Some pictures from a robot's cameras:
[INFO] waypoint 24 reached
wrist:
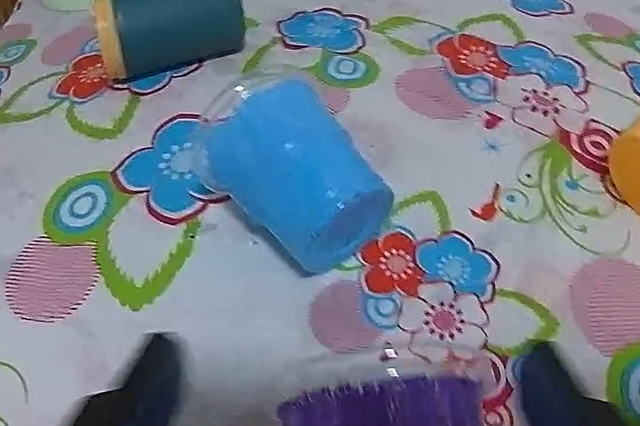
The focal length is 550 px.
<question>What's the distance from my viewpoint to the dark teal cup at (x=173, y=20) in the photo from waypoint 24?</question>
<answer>It's about 361 millimetres away.</answer>
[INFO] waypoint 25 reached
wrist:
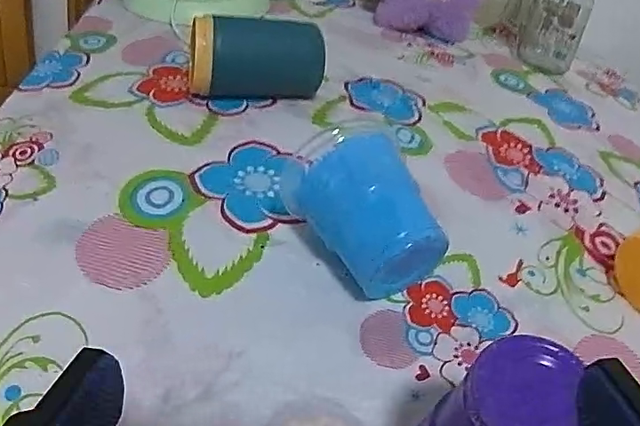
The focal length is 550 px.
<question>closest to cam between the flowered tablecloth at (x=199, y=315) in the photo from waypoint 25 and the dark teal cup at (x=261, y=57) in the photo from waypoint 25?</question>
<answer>The flowered tablecloth is closer to the camera.</answer>
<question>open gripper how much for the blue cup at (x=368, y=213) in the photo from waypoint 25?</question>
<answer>Somewhere near 60 millimetres.</answer>
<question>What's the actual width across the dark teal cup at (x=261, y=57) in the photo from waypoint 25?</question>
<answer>Just about 69 millimetres.</answer>
